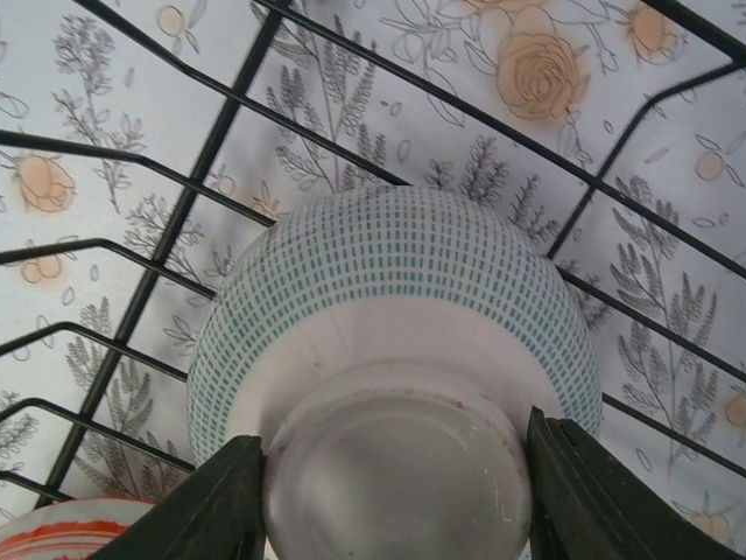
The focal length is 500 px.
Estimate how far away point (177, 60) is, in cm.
15.4
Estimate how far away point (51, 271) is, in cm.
16.4
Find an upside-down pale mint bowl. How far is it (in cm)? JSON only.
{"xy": [395, 280], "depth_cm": 9.5}
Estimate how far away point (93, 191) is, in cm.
16.0
